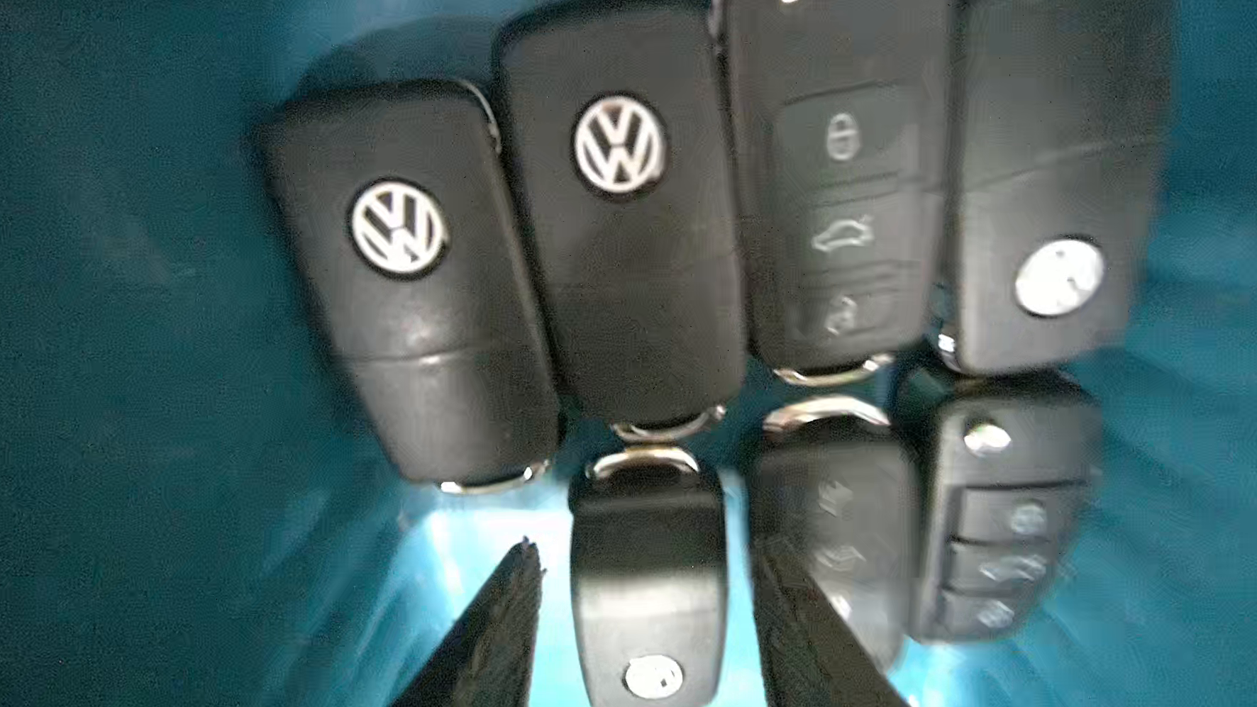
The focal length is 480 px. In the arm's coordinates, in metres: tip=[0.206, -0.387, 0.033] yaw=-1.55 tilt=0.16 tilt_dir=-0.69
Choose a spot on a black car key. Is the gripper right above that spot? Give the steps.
Black car key: pixel (386, 169)
Spot straight below the gripper: (646, 573)
Gap right in the image ≈ -0.035 m
Gap up in the image ≈ 0.074 m
Image right, in the arm's axes = (cos(yaw), sin(yaw)) = (cos(-1.55), sin(-1.55)) = (0.021, -1.000)
Image up, in the arm's axes = (-sin(yaw), cos(yaw)) = (1.000, 0.021)
Move = gap right × image right + gap up × image up = -0.035 × (0.021, -1.000) + 0.074 × (1.000, 0.021) = (0.073, 0.037) m
Goal = tip + move = (0.206, -0.387) + (0.073, 0.037) = (0.279, -0.350) m
Distance to move = √(0.073² + 0.037²) = 0.082 m
Lined up (within 0.02 m)? 0.082 ≥ 0.02, so no
